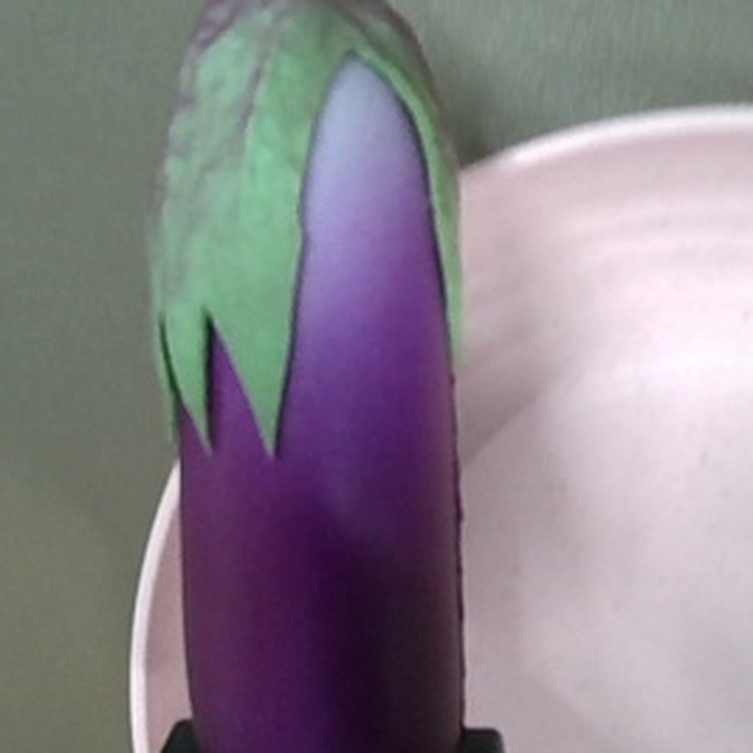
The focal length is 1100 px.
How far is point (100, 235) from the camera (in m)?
0.22
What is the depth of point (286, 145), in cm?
12.2
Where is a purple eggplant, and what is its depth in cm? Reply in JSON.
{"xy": [303, 243], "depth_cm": 12.3}
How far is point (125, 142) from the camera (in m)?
0.22
